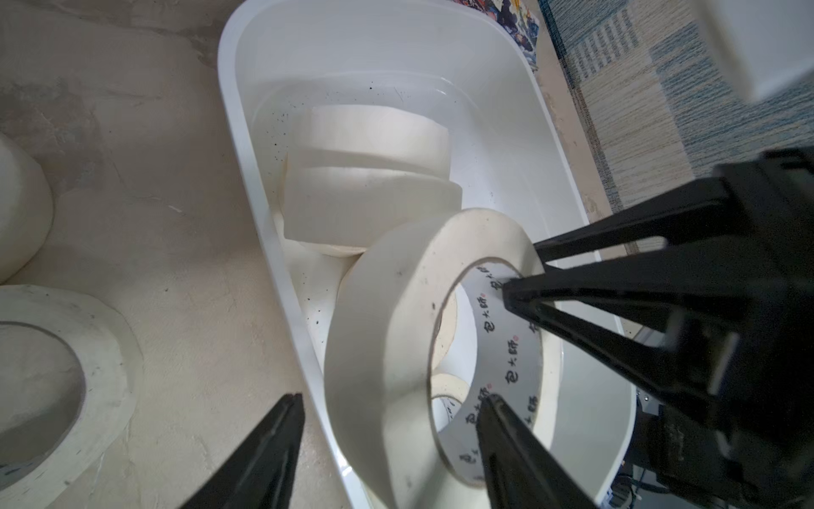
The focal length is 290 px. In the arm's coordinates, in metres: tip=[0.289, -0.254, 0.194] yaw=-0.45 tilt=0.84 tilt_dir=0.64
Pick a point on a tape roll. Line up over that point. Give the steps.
Tape roll: pixel (419, 467)
Where the gripper would land: (395, 408)
Error right in the image ≈ 0.005 m
Error up in the image ≈ -0.014 m
Image right, in the arm's axes = (cos(yaw), sin(yaw)) = (cos(-0.45), sin(-0.45)) = (0.900, -0.435)
Image up, in the arm's axes = (-sin(yaw), cos(yaw)) = (0.435, 0.900)
Move = error right · image right + error up · image up = 0.005 · (0.900, -0.435) + (-0.014) · (0.435, 0.900) = (-0.002, -0.015) m
Goal = tip + move = (0.289, -0.254) + (-0.002, -0.015) = (0.287, -0.269) m
Length of the move = √((-0.002)² + (-0.015)²) = 0.015 m
Lined up to begin with (within 0.02 m)? 0.015 < 0.02, so yes
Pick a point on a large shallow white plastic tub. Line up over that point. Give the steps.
Large shallow white plastic tub: pixel (425, 57)
Where the gripper would land: (395, 408)
Error right in the image ≈ 0.097 m
Error up in the image ≈ 0.288 m
Image right, in the arm's axes = (cos(yaw), sin(yaw)) = (cos(-0.45), sin(-0.45)) = (0.900, -0.435)
Image up, in the arm's axes = (-sin(yaw), cos(yaw)) = (0.435, 0.900)
Move = error right · image right + error up · image up = 0.097 · (0.900, -0.435) + 0.288 · (0.435, 0.900) = (0.213, 0.217) m
Goal = tip + move = (0.289, -0.254) + (0.213, 0.217) = (0.502, -0.037) m
Length of the move = √(0.213² + 0.217²) = 0.304 m
Lined up to begin with (within 0.02 m)? 0.304 ≥ 0.02, so no
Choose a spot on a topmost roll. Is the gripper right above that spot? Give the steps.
Topmost roll: pixel (343, 135)
Where the gripper would land: (395, 408)
Error right in the image ≈ -0.009 m
Error up in the image ≈ 0.122 m
Image right, in the arm's axes = (cos(yaw), sin(yaw)) = (cos(-0.45), sin(-0.45)) = (0.900, -0.435)
Image up, in the arm's axes = (-sin(yaw), cos(yaw)) = (0.435, 0.900)
Move = error right · image right + error up · image up = -0.009 · (0.900, -0.435) + 0.122 · (0.435, 0.900) = (0.045, 0.114) m
Goal = tip + move = (0.289, -0.254) + (0.045, 0.114) = (0.334, -0.140) m
Length of the move = √(0.045² + 0.114²) = 0.123 m
Lined up (within 0.02 m)? 0.123 ≥ 0.02, so no
